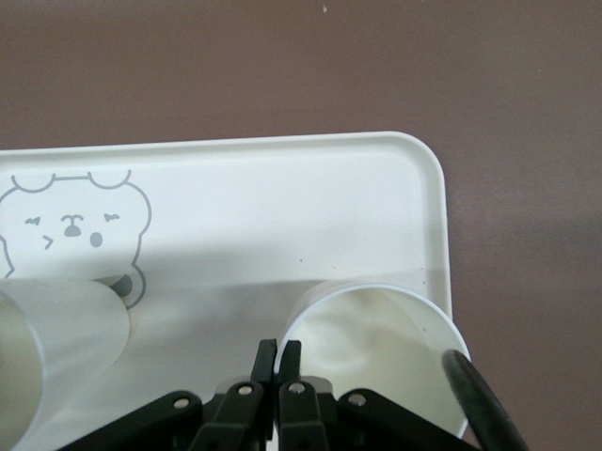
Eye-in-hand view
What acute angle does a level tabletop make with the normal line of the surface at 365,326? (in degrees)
About 71°
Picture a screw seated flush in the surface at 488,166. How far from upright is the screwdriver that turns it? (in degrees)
About 0°
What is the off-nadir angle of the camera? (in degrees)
About 3°
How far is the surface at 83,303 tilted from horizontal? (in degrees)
About 80°
